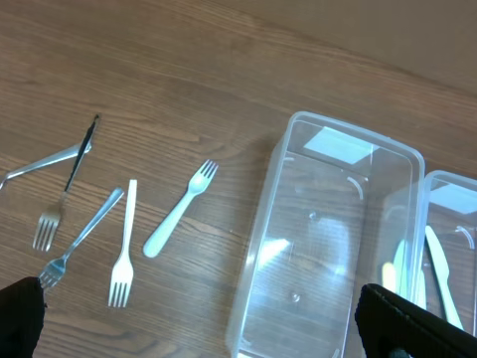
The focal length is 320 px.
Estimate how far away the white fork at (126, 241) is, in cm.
42.3
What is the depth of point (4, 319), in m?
0.076
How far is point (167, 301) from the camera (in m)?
0.420
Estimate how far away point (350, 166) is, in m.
0.492
